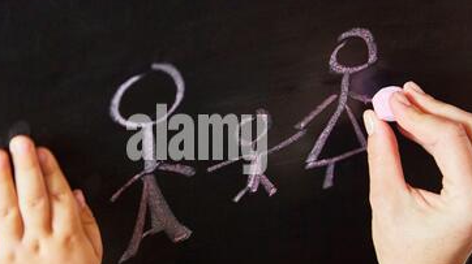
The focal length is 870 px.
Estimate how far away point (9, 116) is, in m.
0.576
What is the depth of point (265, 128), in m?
0.606
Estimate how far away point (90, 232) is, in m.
0.590
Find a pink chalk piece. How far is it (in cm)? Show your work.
Pixel: (383, 103)
Opposite edges: (381, 118), (387, 87)
Apparent size = √((387 - 381)² + (118 - 87)²) = 32 px
Real size ≈ 2.2 cm
Distance from the camera = focal length · real size / apparent size = 870 · 2.2 / 32 = 59.8 cm
